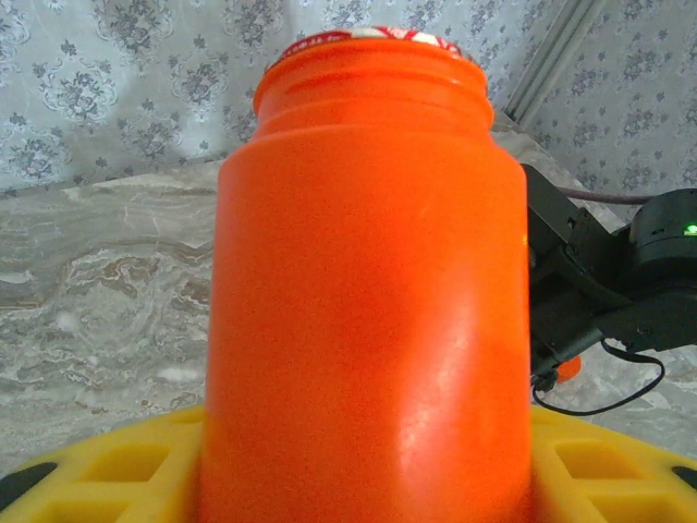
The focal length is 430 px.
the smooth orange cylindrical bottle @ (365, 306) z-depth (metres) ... 0.054
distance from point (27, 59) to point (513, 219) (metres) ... 0.464
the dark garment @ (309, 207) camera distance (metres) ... not in the image
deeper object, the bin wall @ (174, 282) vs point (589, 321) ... no bin wall visible
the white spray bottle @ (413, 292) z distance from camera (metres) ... white spray bottle not visible
